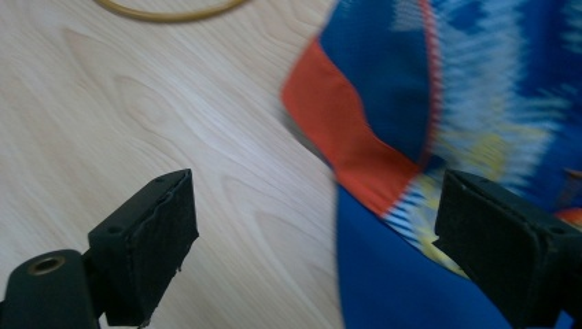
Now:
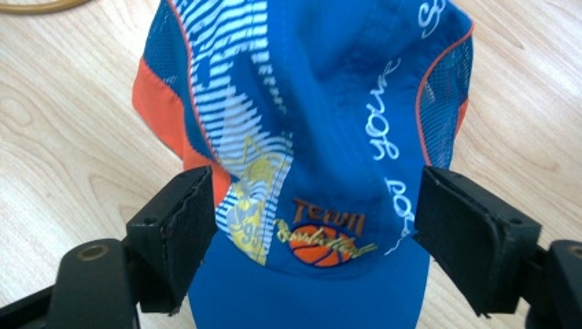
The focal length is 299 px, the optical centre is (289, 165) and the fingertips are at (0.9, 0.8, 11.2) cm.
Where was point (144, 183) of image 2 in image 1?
[283, 186]
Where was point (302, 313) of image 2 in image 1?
out of view
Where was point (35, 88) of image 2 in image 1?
[169, 87]
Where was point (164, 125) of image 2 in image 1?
[317, 119]
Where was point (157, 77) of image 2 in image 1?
[327, 60]
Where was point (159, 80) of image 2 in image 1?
[330, 63]
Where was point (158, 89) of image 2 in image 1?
[324, 76]
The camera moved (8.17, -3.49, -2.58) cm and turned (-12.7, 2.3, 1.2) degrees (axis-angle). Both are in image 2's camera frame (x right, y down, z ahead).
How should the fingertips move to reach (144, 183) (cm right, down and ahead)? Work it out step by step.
In image 1: (283, 186)
Lens distortion: small
With the camera's turn undone = (283, 186) rotated by (12.7, -2.3, -1.2) degrees = (271, 120)
Shift in x = 271 - 144 = 127 px
Pixels from centre = 271 - 289 = -18 px
Depth = (focal length * move right - pixels from centre * move ahead) / shift = (299 * 8.17 - (-18) * (-2.58)) / 127 = (2442.83 - 46.44) / 127 = 2396.39 / 127 = 18.9 cm
Right of the camera = (x - centre x) * depth / focal length = (144 - 289) * 18.9 / 299 = -9.2 cm
Down from the camera = (y - centre y) * depth / focal length = (183 - 165) * 18.9 / 299 = 1.1 cm
Offset = (right, down, depth) - fingertips = (-9.2, 1.1, 18.9) - (0.9, 0.8, 11.2) = (-10.1, 0.3, 7.7) cm
Between the fingers? no
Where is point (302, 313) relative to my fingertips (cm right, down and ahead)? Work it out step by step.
In image 1: out of view, so can't triangulate
Depth ≈ 17.3 cm
Right of the camera = (x - centre x) * depth / focal length = (302 - 289) * 17.3 / 299 = 0.8 cm
Down from the camera = (y - centre y) * depth / focal length = (313 - 165) * 17.3 / 299 = 8.6 cm
Offset = (right, down, depth) - fingertips = (0.8, 8.6, 17.3) - (0.9, 0.8, 11.2) = (-0.1, 7.8, 6.1) cm
Between the fingers? no
